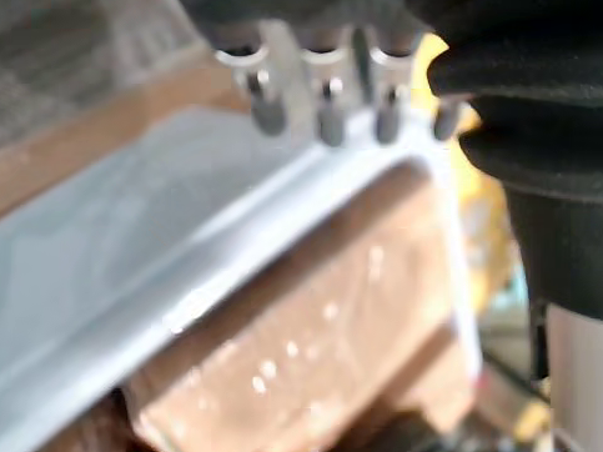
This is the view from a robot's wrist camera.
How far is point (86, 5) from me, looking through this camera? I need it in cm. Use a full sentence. In camera coordinates, point (86, 5) has a depth of 49.4cm.
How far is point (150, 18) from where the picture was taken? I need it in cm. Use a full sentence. The distance between the lens and point (150, 18) is 53.3cm.
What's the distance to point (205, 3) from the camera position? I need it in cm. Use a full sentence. In this image, the depth of point (205, 3) is roughly 8.6cm.
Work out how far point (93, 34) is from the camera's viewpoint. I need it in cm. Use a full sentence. Measured from the camera, point (93, 34) is 50.8cm away.
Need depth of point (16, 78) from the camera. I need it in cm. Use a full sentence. The camera is separated from point (16, 78) by 48.9cm.
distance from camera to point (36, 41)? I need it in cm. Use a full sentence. Relative to the camera, point (36, 41) sits at a depth of 48.4cm.
